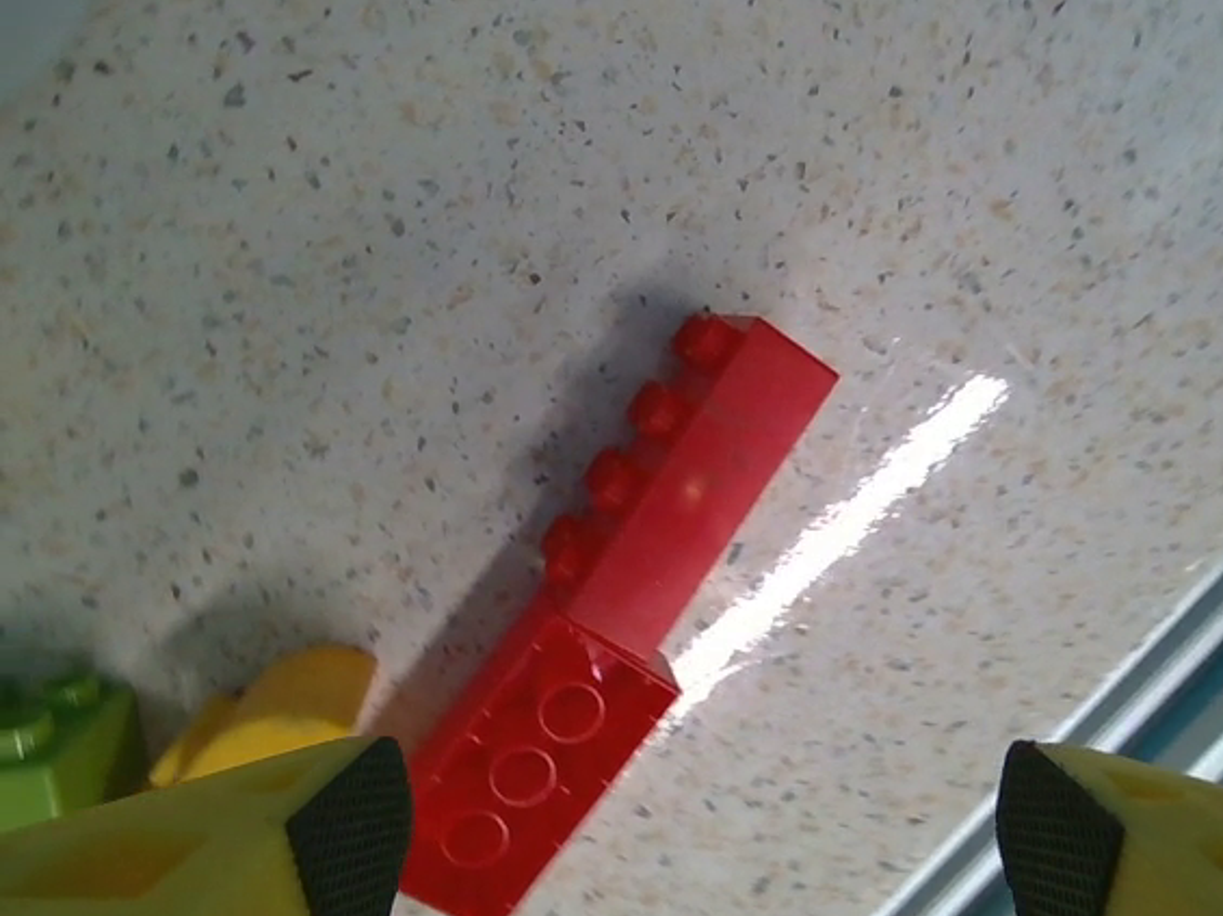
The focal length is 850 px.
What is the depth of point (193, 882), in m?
0.061
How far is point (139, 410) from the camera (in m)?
0.157
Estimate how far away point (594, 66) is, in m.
0.161
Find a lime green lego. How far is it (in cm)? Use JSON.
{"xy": [70, 730], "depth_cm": 14.6}
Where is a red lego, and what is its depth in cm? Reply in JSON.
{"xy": [672, 496], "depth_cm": 14.9}
